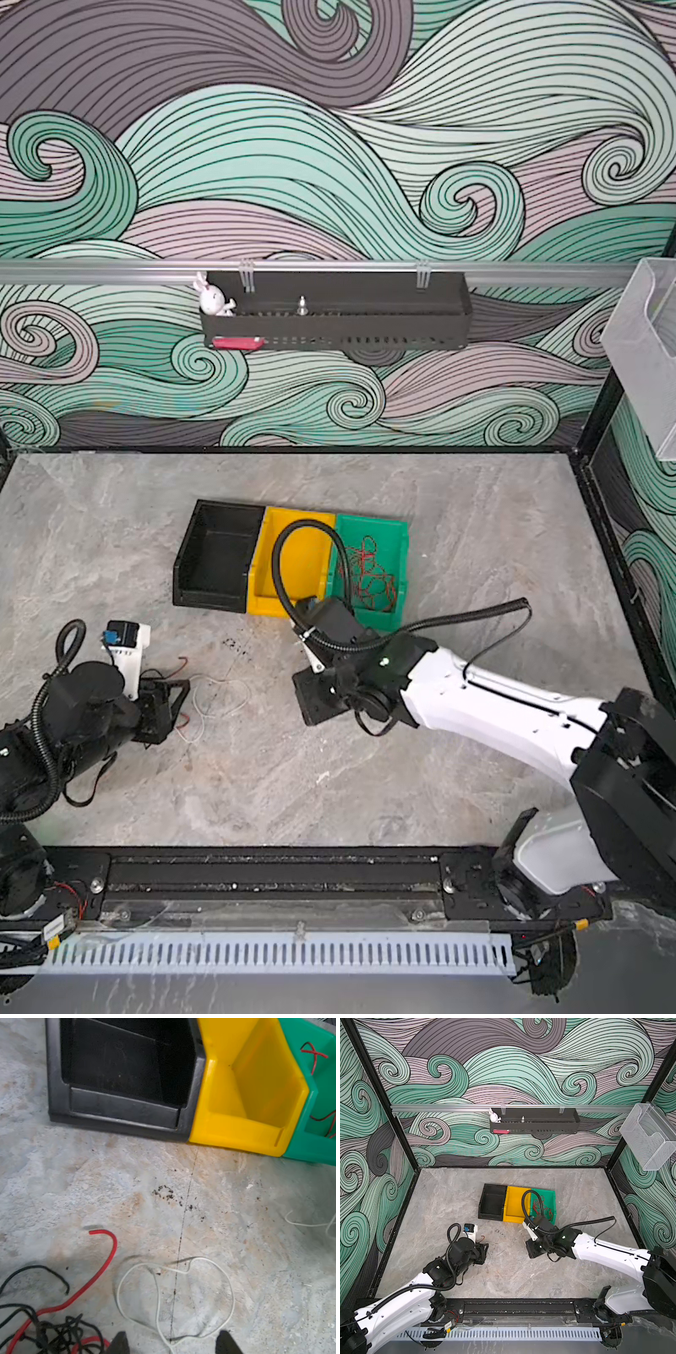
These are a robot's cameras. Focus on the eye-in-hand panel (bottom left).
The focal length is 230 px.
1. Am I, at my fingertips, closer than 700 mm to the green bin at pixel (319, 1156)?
Yes.
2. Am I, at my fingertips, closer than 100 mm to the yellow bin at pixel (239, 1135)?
No.
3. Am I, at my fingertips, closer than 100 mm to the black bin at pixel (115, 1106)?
No.
